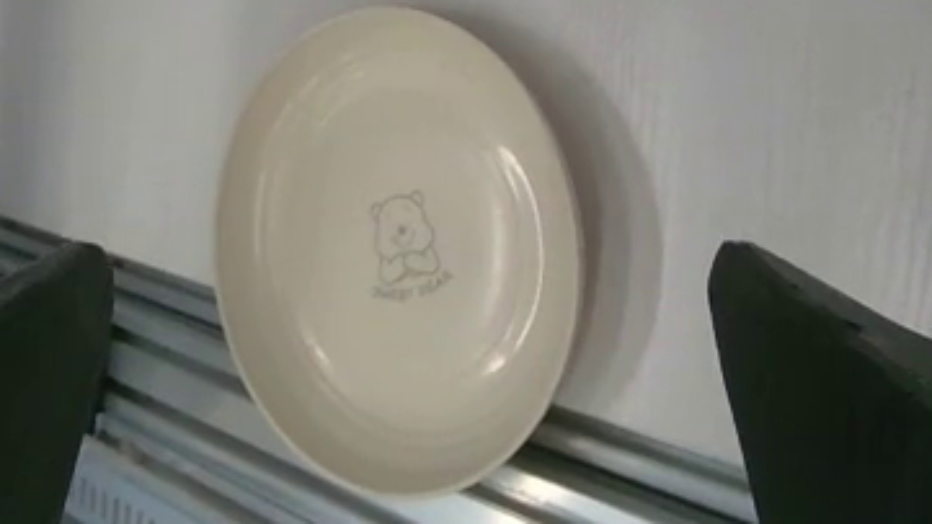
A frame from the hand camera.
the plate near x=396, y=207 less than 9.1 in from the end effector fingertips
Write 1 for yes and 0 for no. 0
